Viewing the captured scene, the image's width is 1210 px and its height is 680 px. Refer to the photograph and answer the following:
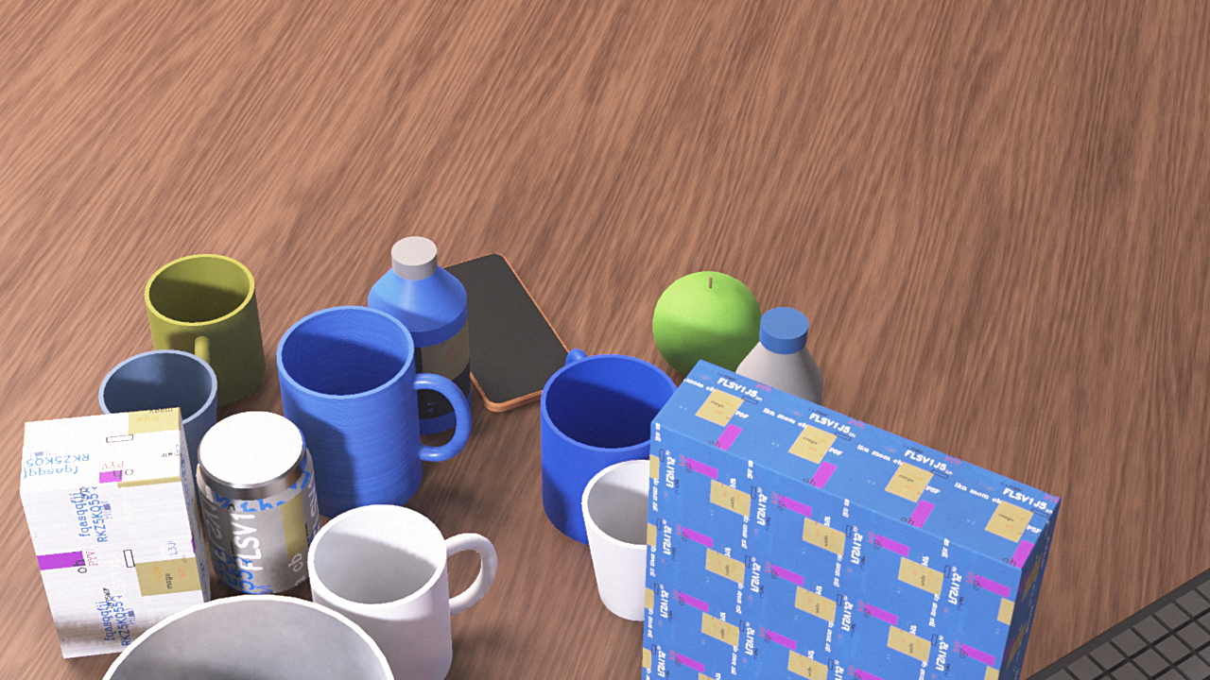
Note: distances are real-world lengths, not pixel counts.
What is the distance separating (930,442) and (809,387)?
173 mm

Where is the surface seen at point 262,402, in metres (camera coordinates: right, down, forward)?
(-0.243, 0.045, 1.462)

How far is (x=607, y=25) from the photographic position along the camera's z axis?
1814mm

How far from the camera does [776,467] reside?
3.405 ft

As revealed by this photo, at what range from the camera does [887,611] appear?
1058mm

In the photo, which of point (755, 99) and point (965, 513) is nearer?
point (965, 513)

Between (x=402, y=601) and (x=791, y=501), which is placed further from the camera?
(x=402, y=601)

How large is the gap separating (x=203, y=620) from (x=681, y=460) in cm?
32.4

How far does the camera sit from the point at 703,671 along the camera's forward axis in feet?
3.838

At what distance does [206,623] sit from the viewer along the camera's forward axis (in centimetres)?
121.0

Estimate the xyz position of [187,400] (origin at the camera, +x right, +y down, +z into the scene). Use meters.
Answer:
(-0.281, 0.041, 1.388)

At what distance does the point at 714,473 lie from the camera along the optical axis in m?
1.061

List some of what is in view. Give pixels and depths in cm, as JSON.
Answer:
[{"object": "box", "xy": [113, 525], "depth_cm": 121.8}, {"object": "mug", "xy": [367, 426], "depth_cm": 132.3}]

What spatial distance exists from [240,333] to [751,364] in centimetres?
36.8

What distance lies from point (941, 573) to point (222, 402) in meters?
0.622

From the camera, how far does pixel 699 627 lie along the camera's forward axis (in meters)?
1.147

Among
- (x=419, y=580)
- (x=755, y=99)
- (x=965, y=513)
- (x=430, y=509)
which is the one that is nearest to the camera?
(x=965, y=513)

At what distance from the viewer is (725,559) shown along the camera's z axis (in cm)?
109.9
